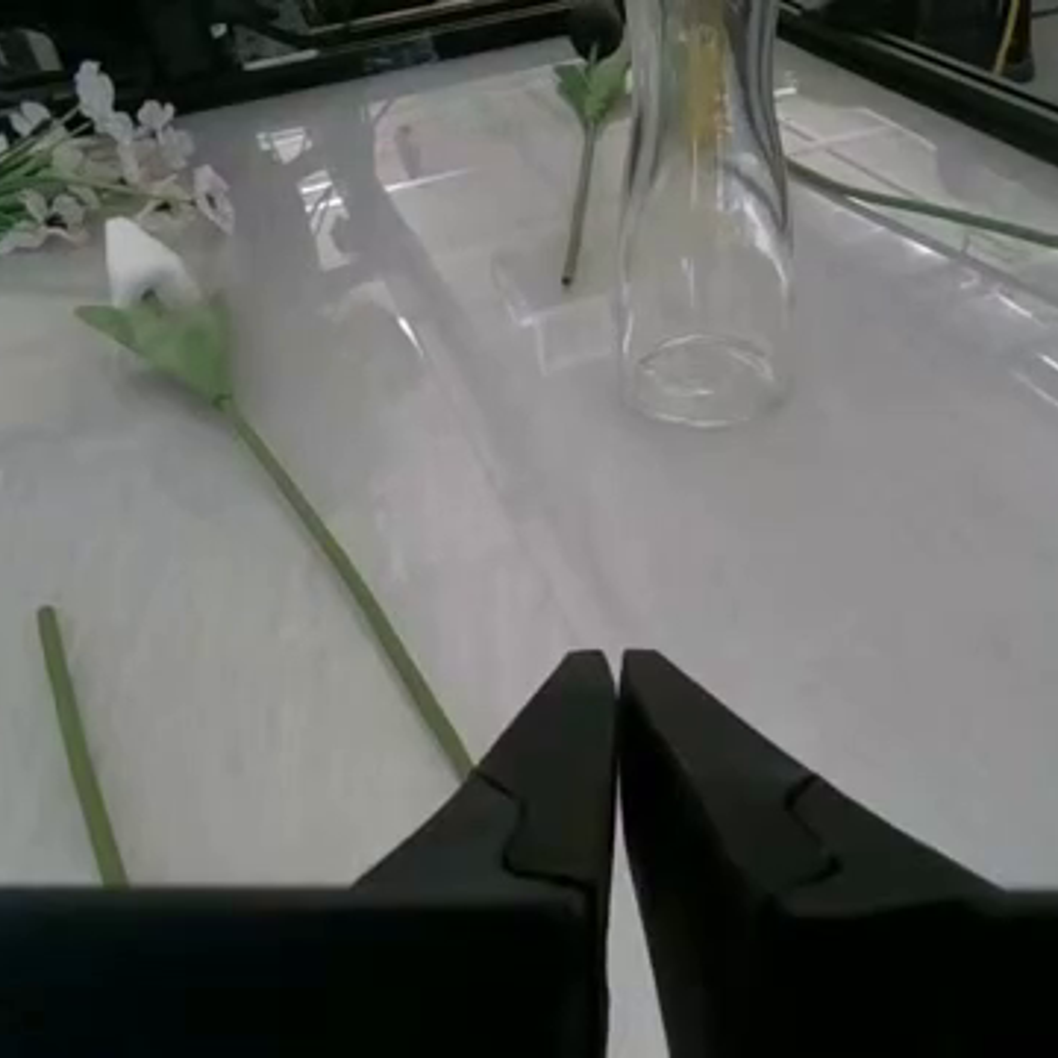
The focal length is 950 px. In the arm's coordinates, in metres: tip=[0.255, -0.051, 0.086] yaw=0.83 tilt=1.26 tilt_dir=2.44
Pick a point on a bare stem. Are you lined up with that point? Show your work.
Bare stem: at (80, 792)
Spot straight below the gripper: (653, 1052)
Error right in the image ≈ -0.128 m
Error up in the image ≈ 0.062 m
Image right, in the arm's axes = (cos(yaw), sin(yaw)) = (cos(0.83), sin(0.83)) = (0.675, 0.738)
Image up, in the arm's axes = (-sin(yaw), cos(yaw)) = (-0.738, 0.675)
Move = error right * image right + error up * image up = -0.128 * (0.675, 0.738) + 0.062 * (-0.738, 0.675) = (-0.132, -0.053) m
Goal = tip + move = (0.255, -0.051) + (-0.132, -0.053) = (0.123, -0.104) m
Length of the move = sqrt((-0.132)^2 + (-0.053)^2) = 0.142 m
Lined up (within 0.02 m)? 0.142 >= 0.02, so no
